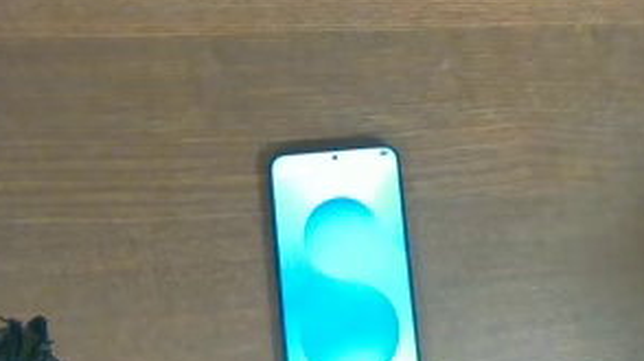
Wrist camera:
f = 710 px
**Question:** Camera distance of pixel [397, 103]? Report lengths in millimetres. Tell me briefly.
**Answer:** About 427 millimetres from the camera.

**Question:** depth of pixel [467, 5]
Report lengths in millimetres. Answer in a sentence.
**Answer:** Pixel [467, 5] sits about 436 millimetres away.

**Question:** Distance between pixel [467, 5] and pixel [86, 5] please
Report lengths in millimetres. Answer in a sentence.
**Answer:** It's about 226 millimetres.

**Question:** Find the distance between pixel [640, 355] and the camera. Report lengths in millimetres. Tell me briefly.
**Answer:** Maybe 434 millimetres.

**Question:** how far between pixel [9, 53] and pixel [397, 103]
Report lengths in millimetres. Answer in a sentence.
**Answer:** I get 218 millimetres.

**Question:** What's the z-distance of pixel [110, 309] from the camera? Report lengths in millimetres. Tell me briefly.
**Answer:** 400 millimetres from the camera.

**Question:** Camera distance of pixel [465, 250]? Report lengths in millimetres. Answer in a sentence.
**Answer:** It's 425 millimetres away.

